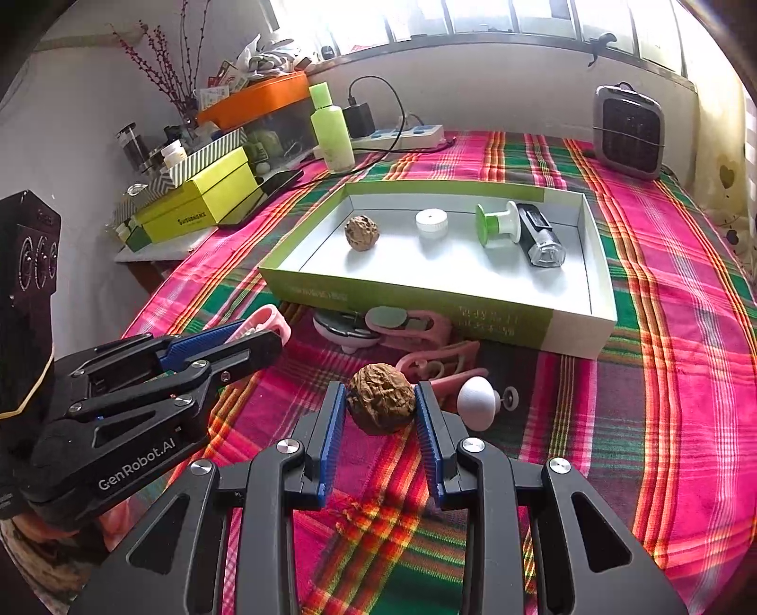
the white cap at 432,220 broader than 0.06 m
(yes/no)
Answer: no
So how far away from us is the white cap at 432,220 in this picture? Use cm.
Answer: About 22.7 cm.
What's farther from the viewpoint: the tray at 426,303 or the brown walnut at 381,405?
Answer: My answer is the tray.
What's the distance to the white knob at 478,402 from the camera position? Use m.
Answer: 0.123 m.
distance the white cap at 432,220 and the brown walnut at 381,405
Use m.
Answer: They're about 0.171 m apart.
